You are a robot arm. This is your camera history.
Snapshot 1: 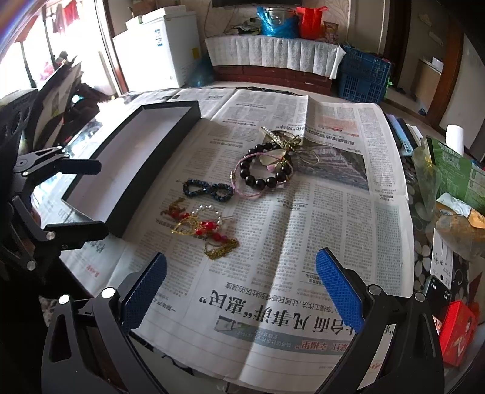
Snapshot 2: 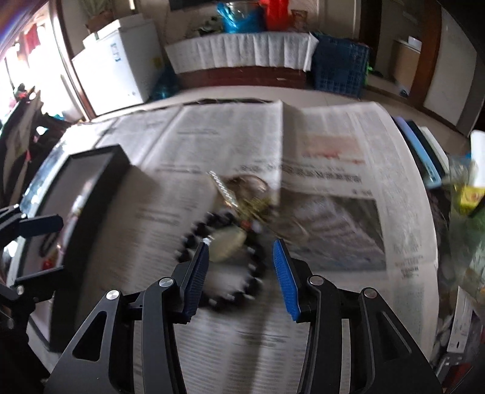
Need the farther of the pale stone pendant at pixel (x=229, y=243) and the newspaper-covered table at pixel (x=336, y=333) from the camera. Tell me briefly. The pale stone pendant.
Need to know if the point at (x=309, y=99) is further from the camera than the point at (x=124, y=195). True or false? true
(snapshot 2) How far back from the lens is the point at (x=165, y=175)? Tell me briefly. It's roughly 21.8 cm from the lens.
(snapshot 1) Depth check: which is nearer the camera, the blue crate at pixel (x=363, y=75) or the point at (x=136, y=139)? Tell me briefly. Looks like the point at (x=136, y=139).
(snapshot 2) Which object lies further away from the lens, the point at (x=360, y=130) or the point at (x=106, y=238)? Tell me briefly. My answer is the point at (x=360, y=130).
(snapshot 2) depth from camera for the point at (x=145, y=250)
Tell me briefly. The camera is 16.5 cm from the point at (x=145, y=250).
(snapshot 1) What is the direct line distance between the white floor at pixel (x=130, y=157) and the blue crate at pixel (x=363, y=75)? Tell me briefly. Somewhere around 173.0 cm.
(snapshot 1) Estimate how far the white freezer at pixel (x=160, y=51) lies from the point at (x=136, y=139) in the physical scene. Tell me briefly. That's roughly 161.3 cm.
